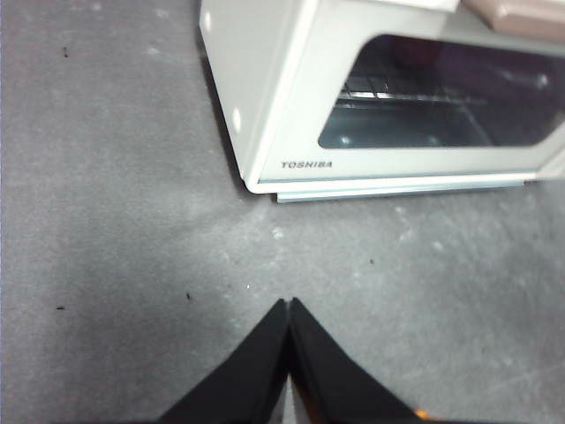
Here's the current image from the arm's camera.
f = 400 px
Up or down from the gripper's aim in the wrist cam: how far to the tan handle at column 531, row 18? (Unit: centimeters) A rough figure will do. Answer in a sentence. Nudge it 9 cm up.
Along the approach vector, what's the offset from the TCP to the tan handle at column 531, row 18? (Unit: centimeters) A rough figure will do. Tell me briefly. Approximately 11 cm.
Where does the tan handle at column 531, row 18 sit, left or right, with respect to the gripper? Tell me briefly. Right, I think.
